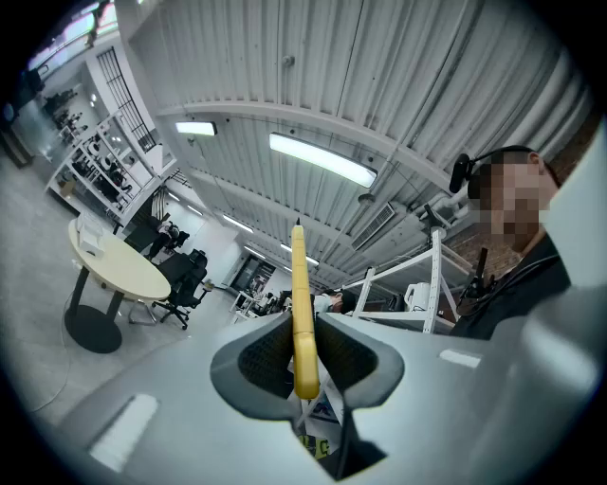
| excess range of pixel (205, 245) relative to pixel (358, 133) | 3.90 m. |
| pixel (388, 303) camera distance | 1.29 m. |
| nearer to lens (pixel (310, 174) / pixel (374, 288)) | Pixel (374, 288). |
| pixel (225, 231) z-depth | 5.30 m. |
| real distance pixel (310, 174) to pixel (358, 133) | 1.02 m. |
